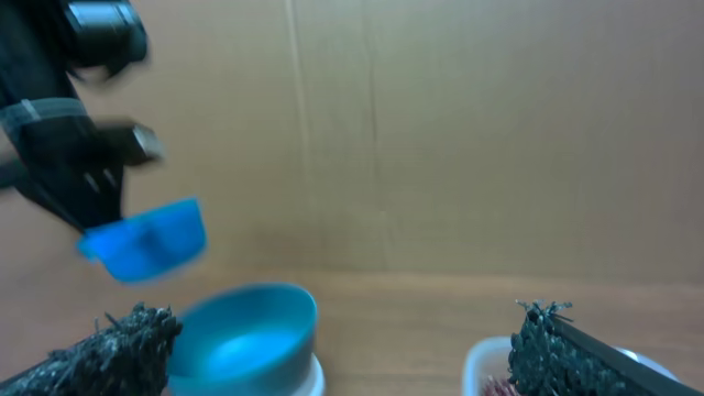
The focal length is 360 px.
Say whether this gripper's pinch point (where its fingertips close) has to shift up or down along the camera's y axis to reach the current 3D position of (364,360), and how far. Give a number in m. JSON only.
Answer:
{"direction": "down", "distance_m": 0.169}

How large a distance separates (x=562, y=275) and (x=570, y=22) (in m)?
0.382

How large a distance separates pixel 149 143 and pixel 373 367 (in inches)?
14.15

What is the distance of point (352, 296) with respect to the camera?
60.1cm

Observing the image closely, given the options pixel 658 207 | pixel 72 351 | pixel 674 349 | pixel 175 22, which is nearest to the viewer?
pixel 72 351

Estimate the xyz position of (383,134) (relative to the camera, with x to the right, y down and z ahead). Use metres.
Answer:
(0.059, -0.106, 0.617)

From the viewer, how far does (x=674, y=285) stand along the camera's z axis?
1.693 ft

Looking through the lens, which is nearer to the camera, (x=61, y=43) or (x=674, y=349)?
(x=61, y=43)

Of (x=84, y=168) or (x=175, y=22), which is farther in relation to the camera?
(x=175, y=22)

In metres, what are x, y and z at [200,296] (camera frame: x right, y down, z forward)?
(-0.279, 0.189, 0.670)

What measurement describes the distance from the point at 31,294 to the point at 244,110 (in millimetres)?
633

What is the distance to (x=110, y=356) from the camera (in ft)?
0.228

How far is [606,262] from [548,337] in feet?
1.942

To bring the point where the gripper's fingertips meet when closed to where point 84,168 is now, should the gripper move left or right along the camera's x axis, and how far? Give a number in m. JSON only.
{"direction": "left", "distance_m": 0.214}

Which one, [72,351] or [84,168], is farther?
[84,168]

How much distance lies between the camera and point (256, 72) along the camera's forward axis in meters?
0.664

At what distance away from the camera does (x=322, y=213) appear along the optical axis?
68.9 centimetres

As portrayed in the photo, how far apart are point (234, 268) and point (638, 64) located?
0.783 meters

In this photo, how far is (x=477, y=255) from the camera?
61.2 cm

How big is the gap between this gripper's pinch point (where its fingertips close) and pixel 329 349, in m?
0.414

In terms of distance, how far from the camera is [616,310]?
47.6cm

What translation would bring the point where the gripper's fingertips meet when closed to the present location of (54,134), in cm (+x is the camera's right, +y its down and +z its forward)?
(-22.6, -8.2, 17.7)

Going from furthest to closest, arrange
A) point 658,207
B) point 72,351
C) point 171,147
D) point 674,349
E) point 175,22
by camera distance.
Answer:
point 171,147 → point 175,22 → point 658,207 → point 674,349 → point 72,351

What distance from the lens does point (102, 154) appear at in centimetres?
30.1

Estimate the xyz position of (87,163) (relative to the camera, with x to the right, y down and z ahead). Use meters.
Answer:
(-0.214, -0.027, 0.290)

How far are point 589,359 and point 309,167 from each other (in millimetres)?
625

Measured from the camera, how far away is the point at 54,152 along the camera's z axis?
271 millimetres
